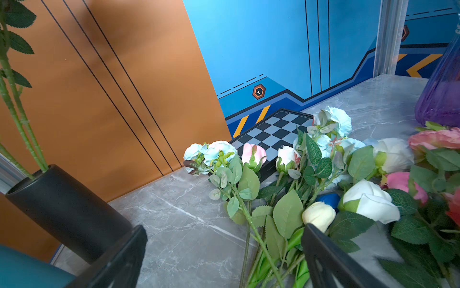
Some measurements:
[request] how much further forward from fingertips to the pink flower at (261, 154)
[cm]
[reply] 22.9
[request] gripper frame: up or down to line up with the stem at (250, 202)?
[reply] down
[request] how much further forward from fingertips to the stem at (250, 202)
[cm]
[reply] 14.8
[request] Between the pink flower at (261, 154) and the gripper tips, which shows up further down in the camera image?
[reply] the gripper tips
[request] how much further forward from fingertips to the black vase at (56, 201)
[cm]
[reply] 14.0
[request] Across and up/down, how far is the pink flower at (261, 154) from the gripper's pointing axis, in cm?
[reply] 7.6 right; 8.8 down
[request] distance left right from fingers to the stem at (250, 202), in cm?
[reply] 4.4 right
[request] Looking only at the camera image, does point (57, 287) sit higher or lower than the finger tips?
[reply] lower
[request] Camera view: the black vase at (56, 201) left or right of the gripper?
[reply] left
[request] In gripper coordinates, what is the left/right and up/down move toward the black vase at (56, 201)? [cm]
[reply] 28.9 left; 12.2 down
